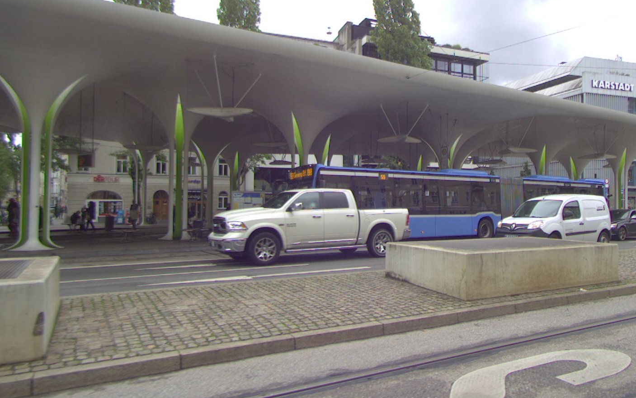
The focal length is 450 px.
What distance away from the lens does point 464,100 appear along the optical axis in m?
21.6

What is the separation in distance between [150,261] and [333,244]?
15.2 ft

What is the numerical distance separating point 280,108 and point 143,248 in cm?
905

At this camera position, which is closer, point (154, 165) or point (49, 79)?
point (49, 79)

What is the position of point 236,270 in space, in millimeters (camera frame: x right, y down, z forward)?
(-1669, 1421, 9407)

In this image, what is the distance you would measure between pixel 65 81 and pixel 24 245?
5267 mm

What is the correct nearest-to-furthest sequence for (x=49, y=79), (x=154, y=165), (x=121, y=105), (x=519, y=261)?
1. (x=519, y=261)
2. (x=49, y=79)
3. (x=121, y=105)
4. (x=154, y=165)

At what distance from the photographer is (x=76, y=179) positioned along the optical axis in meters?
46.5

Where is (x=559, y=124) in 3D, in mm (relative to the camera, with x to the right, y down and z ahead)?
(17336, -5104, 30635)

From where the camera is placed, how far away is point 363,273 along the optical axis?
26.1 ft

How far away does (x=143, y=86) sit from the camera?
19.5 meters

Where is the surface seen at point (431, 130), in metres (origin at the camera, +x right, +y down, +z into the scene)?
(6.71, -3.86, 25.77)

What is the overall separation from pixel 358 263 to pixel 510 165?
74.5 meters

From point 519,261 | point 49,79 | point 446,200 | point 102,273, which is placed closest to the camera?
point 519,261

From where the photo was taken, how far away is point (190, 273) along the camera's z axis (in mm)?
9056

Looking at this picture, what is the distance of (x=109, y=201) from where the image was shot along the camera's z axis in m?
53.4

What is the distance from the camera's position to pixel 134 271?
963cm

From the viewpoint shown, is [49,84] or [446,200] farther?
[446,200]

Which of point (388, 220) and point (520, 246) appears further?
point (388, 220)

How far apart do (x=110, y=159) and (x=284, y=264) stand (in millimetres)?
42419

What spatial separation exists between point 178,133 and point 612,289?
19055 millimetres

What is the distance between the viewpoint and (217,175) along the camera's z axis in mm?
50228

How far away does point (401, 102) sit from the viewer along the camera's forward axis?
74.8 ft
